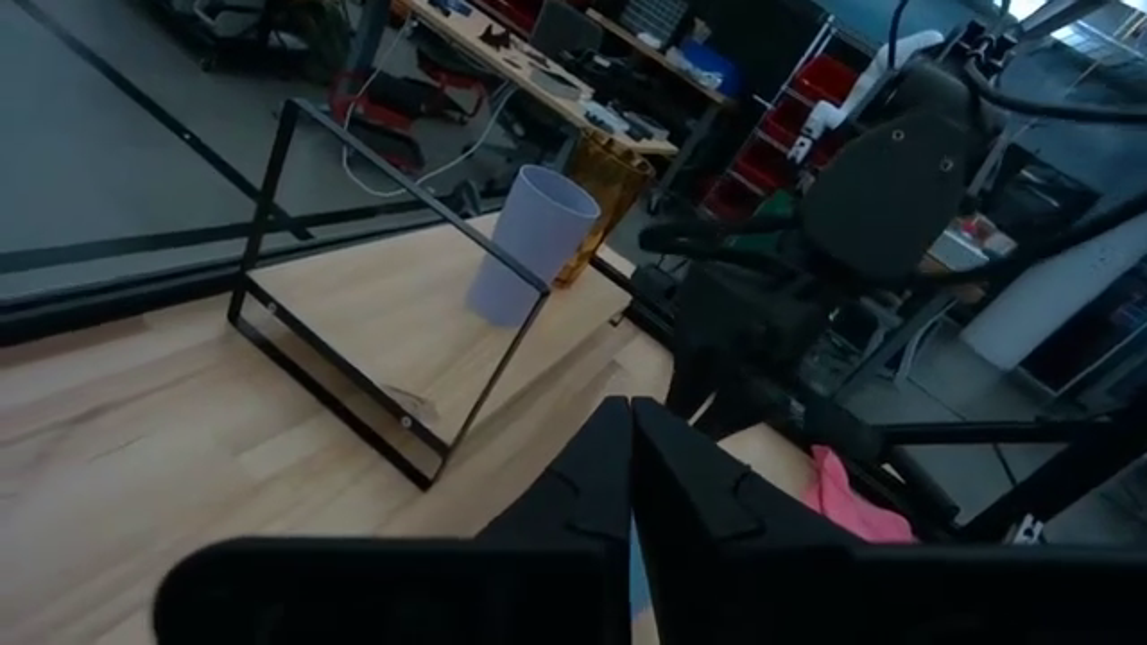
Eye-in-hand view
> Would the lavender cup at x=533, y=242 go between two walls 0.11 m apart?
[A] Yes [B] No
A
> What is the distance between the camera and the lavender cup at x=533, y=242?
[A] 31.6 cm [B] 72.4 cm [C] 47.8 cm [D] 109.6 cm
C
